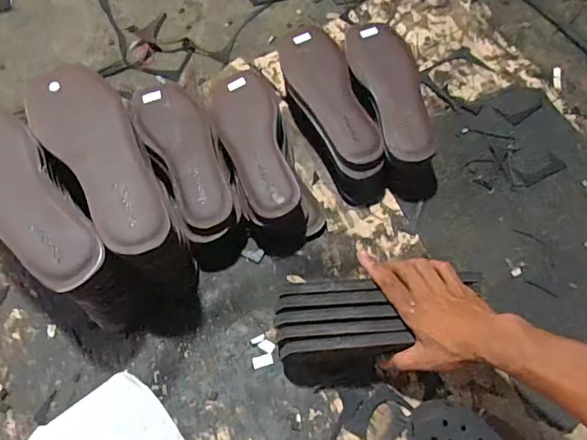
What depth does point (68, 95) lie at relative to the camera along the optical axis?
21.76 inches

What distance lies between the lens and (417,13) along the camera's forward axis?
80.5 centimetres

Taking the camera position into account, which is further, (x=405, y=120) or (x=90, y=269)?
(x=405, y=120)

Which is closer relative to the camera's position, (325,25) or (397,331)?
(397,331)

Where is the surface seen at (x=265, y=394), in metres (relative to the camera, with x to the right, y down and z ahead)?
(-0.033, 0.212, 0.591)

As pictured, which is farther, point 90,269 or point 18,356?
point 18,356

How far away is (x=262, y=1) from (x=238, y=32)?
0.082 meters

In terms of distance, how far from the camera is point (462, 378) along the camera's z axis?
0.596 metres

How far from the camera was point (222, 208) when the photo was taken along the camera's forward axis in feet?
1.968

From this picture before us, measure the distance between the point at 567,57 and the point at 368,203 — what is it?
0.416m

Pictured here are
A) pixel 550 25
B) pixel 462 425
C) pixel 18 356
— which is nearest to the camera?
pixel 462 425

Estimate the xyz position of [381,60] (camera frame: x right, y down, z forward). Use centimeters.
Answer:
(12.0, -21.8, 66.5)

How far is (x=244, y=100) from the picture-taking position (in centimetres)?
65.5

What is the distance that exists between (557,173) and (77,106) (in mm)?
632

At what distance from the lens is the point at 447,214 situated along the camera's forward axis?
68.3 centimetres

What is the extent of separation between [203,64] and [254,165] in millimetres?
275

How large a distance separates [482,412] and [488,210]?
26.6 centimetres

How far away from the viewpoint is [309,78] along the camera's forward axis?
67.4cm

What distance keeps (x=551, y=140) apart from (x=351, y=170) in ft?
1.013

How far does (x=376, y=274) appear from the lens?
1.812 ft

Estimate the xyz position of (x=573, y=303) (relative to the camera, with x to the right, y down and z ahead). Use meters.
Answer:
(0.360, 0.107, 0.629)

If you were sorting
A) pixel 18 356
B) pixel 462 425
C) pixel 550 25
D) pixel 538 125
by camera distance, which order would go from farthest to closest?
pixel 550 25
pixel 538 125
pixel 18 356
pixel 462 425

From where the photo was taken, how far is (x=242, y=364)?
0.604 m
